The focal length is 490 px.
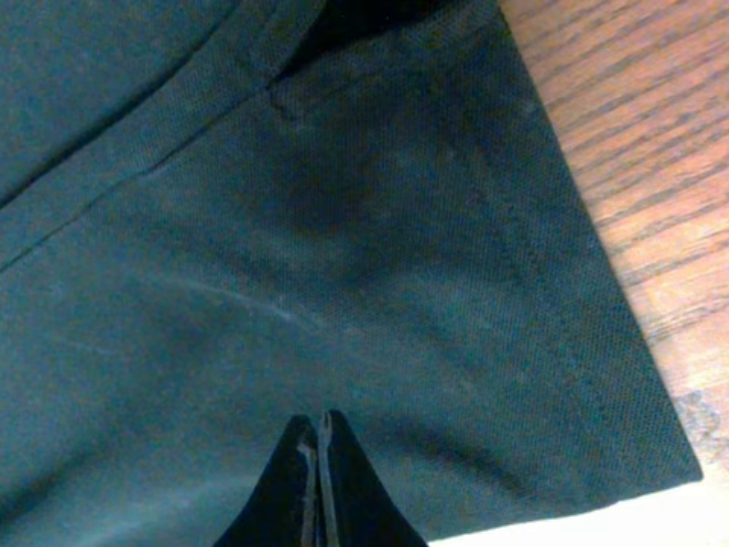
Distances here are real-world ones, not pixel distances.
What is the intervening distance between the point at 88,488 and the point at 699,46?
0.220 m

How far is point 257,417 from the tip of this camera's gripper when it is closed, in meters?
0.063

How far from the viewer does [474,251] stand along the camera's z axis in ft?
0.431

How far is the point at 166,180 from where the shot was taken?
0.430 feet

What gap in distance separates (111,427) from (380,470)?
91mm

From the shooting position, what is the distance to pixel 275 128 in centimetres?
12.5

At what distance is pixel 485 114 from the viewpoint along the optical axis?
0.397 ft

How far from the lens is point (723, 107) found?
11.6 cm

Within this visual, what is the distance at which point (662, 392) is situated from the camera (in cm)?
13.8

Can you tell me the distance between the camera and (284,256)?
13.6 cm

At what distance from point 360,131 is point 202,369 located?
86mm

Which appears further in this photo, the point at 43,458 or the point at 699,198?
the point at 43,458

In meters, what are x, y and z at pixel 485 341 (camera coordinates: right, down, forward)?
(0.032, 0.018, 0.138)

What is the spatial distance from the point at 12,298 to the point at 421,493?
14.4 centimetres

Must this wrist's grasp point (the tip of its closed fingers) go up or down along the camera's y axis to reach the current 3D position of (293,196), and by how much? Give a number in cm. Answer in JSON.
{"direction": "up", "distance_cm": 5.5}

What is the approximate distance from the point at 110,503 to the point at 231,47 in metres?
0.161

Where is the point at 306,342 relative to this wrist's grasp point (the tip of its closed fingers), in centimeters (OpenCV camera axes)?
(-0.7, -1.4, 4.9)

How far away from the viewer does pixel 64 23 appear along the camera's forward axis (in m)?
0.120

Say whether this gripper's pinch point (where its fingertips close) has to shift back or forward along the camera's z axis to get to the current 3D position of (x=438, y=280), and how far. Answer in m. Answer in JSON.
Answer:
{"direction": "forward", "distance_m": 0.039}

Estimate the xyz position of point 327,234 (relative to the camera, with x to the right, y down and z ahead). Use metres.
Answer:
(-0.010, -0.011, 0.133)

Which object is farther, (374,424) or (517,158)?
(374,424)

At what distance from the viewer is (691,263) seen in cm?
12.7

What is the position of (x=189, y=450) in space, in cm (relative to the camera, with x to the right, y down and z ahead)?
(-5.8, 5.9, 15.8)

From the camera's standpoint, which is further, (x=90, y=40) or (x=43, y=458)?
(x=43, y=458)
